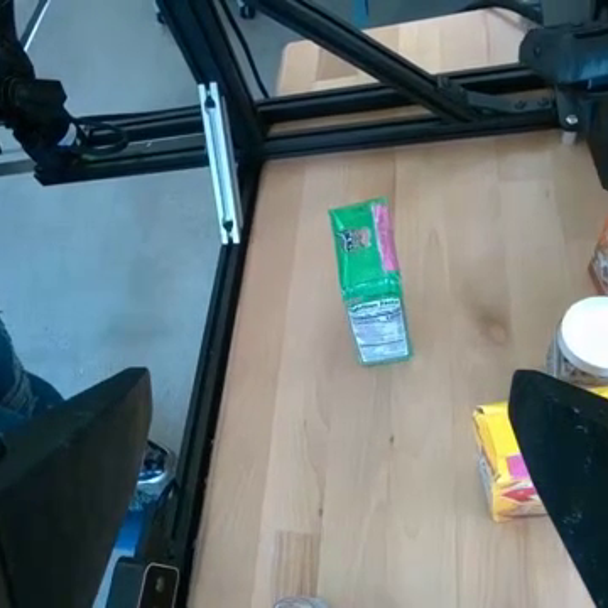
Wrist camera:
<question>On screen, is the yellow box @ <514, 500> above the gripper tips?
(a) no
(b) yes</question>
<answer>a</answer>
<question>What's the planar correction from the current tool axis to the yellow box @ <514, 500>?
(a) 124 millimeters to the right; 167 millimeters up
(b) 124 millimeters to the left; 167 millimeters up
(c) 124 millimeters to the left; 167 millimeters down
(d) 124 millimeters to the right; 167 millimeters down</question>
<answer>d</answer>
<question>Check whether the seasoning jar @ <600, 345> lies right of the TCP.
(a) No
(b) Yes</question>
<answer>b</answer>
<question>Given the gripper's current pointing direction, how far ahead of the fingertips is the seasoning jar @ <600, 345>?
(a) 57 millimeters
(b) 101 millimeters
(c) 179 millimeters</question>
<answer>c</answer>
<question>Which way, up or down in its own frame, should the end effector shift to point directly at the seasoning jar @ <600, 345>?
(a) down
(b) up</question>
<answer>a</answer>
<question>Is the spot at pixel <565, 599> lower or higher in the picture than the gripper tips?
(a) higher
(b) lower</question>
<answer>b</answer>
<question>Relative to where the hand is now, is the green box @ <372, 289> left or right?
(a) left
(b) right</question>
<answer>b</answer>
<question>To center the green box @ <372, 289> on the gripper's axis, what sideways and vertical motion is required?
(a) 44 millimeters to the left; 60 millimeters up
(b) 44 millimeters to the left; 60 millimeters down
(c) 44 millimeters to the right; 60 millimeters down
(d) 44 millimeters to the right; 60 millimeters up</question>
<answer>c</answer>
